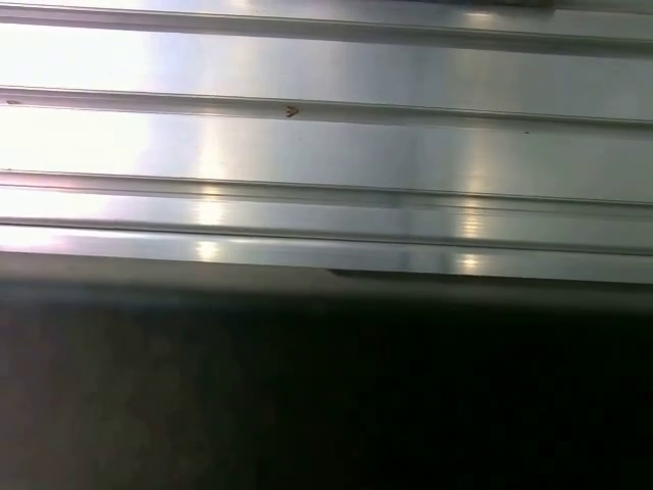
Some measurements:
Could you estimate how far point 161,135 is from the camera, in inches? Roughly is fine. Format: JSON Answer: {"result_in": 8}
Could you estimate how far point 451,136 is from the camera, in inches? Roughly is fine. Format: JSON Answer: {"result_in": 8}
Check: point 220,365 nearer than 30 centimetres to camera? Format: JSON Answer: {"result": true}
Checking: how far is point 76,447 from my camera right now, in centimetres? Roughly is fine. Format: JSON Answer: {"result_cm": 16}
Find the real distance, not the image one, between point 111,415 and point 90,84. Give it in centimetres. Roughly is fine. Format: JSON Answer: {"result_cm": 15}
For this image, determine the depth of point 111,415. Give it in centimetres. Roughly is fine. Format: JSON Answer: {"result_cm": 16}
